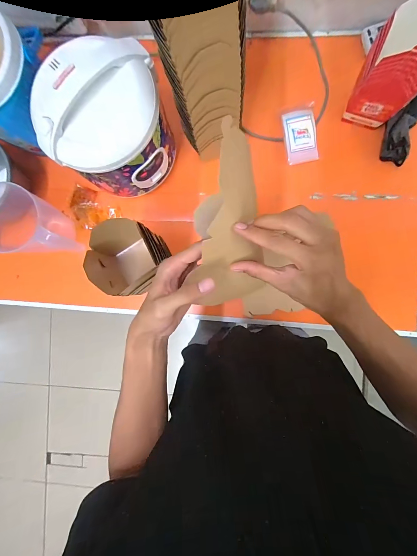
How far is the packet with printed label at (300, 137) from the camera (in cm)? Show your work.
Edges: (297, 110), (304, 163)
Physical size ~ 13.4 cm
Size in pixels = sqrt((304 - 297)**2 + (163 - 110)**2) = 53 px
Focal length ~ 250 px
Depth = focal length * physical size / size in pixels = 250 * 13.4 / 53 = 63.2 cm
